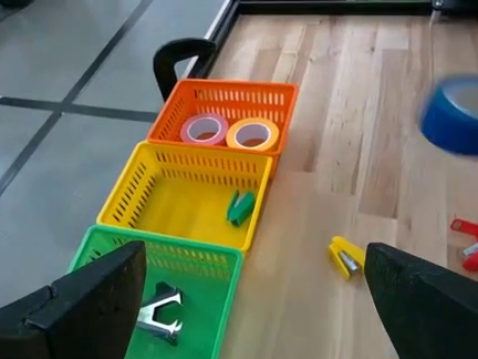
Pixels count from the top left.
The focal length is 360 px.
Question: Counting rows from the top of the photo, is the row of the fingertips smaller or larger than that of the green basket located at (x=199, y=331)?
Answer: Smaller.

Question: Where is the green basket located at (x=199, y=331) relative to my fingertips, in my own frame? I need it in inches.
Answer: 1.3 inches to the left / 6.5 inches down / 6.6 inches forward.

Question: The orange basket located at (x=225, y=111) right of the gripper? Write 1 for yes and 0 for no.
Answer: 0

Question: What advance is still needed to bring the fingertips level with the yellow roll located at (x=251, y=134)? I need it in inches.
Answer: Approximately 13.4 inches.

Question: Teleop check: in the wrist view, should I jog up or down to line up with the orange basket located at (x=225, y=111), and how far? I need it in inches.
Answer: 0.3 inches up.

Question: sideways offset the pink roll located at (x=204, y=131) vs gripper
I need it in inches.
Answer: 1.5 inches to the left.

